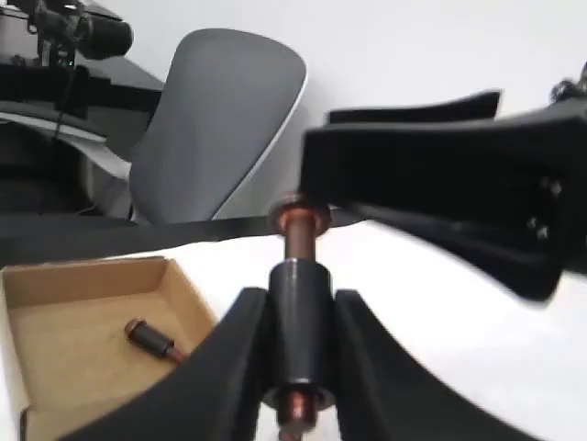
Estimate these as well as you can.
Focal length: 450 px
<question>Compare the depth of point [483, 29] and point [420, 369]. Which is farther?</question>
<answer>Point [483, 29]</answer>
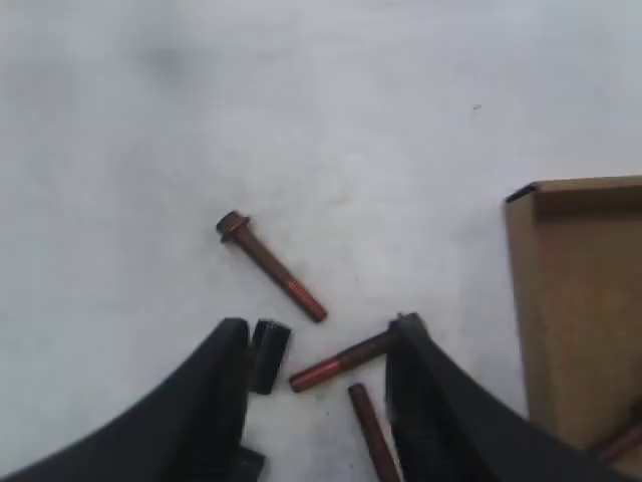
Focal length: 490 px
<question>Compare the depth of point [43, 113] and point [532, 286]. Which is farther?</question>
<answer>Point [43, 113]</answer>
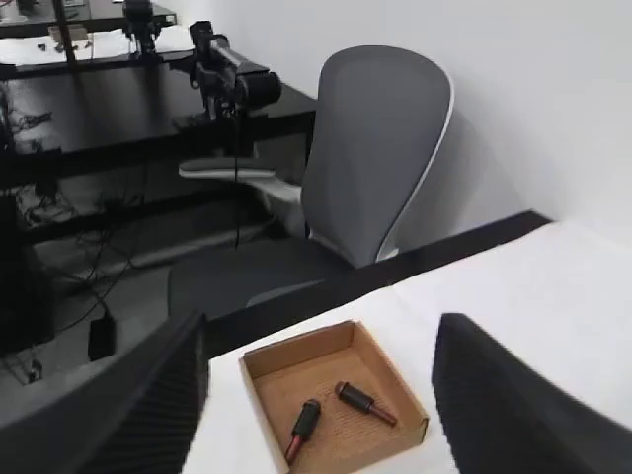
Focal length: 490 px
<question>Compare the depth of point [149, 130] and point [591, 453]. Which is farther?</question>
<answer>Point [149, 130]</answer>
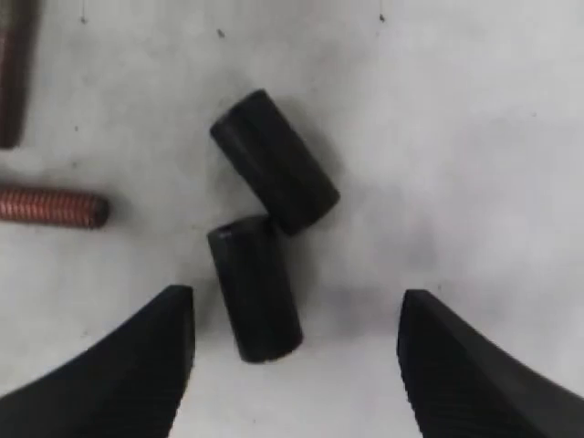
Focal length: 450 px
<question>Compare the depth of point [213, 396] and point [268, 295]. Which is farther?</question>
<answer>Point [213, 396]</answer>
